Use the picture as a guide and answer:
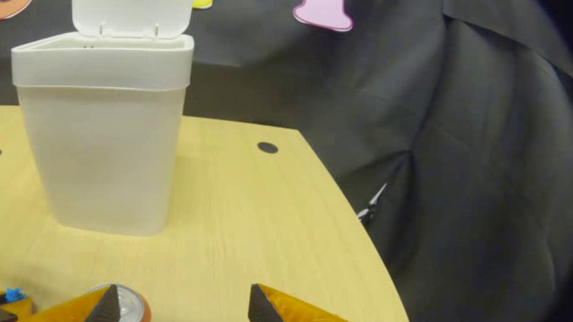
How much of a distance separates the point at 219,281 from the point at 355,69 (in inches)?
28.09

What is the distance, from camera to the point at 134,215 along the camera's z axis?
0.308m

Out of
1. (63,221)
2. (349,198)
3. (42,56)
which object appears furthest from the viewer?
(349,198)

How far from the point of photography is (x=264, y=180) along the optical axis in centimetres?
55.4

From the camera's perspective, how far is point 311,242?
17.08 inches

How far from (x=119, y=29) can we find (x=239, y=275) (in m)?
0.442

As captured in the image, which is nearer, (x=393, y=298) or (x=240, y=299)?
(x=240, y=299)

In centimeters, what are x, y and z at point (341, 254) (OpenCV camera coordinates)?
(10.1, 16.6, 43.1)

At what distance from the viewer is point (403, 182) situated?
0.954 metres

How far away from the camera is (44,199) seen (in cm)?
31.4

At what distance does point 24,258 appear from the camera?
215mm

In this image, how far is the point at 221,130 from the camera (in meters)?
0.701

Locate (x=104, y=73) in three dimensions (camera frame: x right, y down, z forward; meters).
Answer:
(-0.150, -0.096, 0.196)

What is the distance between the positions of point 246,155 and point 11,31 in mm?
799

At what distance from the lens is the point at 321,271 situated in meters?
0.385

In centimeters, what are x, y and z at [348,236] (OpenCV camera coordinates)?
(11.9, 14.4, 47.8)

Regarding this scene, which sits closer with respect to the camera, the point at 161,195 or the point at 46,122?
the point at 46,122

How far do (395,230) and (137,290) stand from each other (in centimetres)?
94.2

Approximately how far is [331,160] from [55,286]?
2.785 feet

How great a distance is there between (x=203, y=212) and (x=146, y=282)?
0.552 ft

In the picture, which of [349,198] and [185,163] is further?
[349,198]

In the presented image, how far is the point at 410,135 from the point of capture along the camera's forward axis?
0.924 m

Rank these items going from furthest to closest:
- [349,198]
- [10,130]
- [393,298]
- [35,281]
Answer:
1. [349,198]
2. [10,130]
3. [393,298]
4. [35,281]
